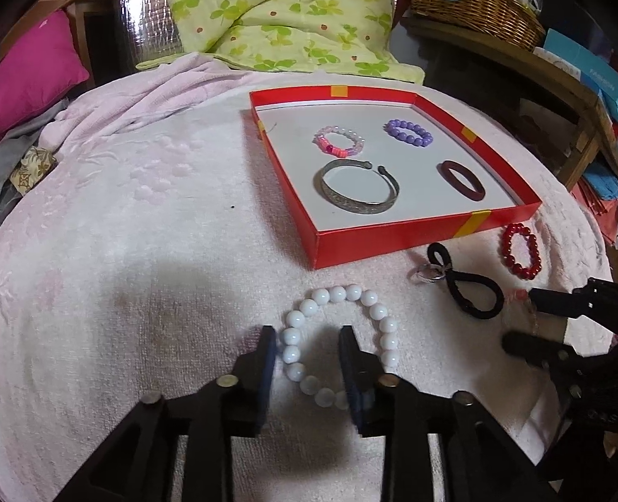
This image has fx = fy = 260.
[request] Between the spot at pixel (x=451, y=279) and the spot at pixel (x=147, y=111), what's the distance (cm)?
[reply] I'd say 51.0 cm.
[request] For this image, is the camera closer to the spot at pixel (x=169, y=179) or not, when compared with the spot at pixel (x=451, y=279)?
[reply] No.
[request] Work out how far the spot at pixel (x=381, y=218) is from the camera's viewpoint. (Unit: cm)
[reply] 17.3 cm or so.
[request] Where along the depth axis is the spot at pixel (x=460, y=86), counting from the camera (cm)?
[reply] That's 78.0 cm.
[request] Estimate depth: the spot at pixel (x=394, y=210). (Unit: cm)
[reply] Somewhere near 18.0 cm.
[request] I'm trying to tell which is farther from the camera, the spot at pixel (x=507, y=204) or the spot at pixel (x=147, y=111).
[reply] That would be the spot at pixel (x=147, y=111).
